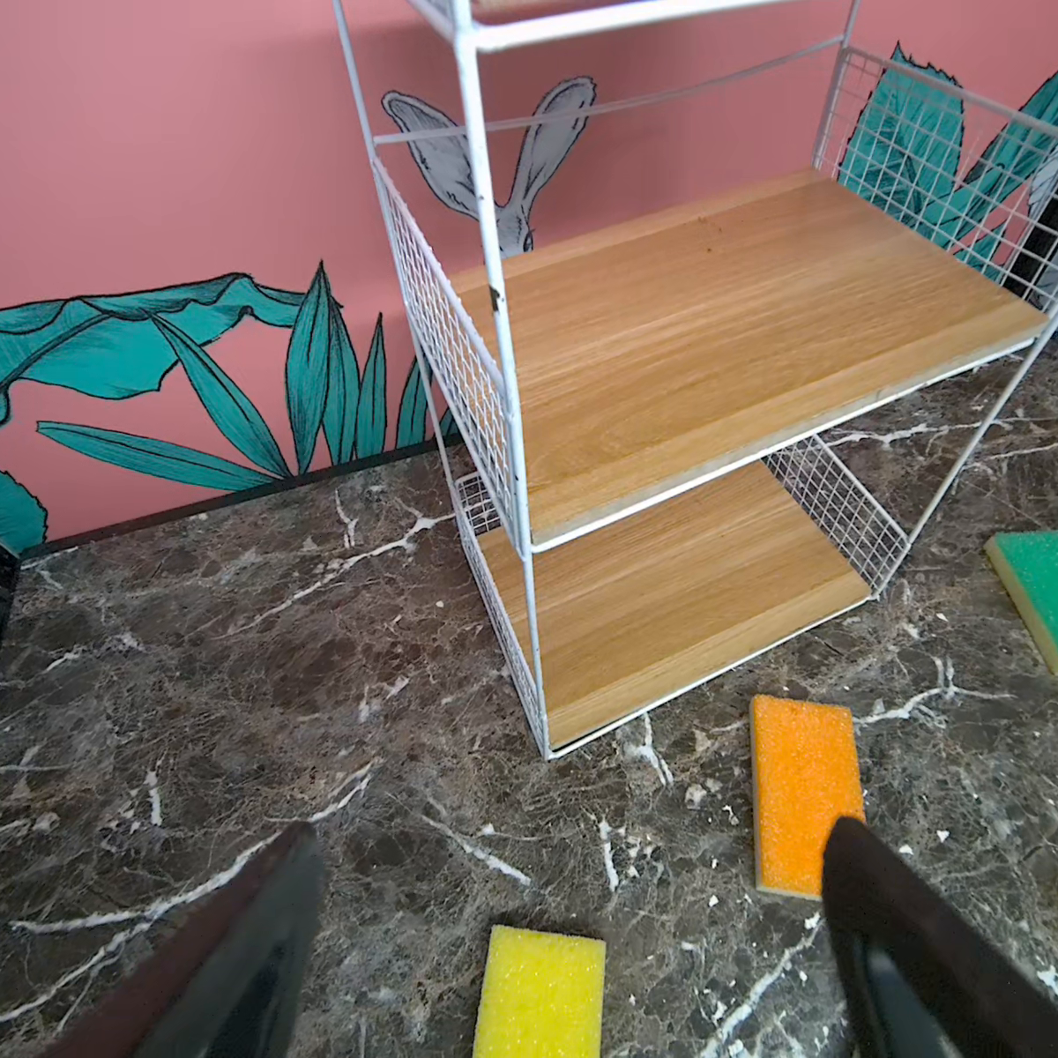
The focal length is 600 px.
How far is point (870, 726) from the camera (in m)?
0.44
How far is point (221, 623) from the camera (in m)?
0.51
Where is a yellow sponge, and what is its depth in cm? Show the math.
Location: (540, 994)
Edges: (482, 991), (602, 998)
Span in the image = √((602 - 482)² + (998 - 991)²) = 120 px
Physical span ≈ 6.8 cm
Distance = focal length × physical span / span in the image = 600 × 6.8 / 120 = 34.0 cm
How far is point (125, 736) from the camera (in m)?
0.45
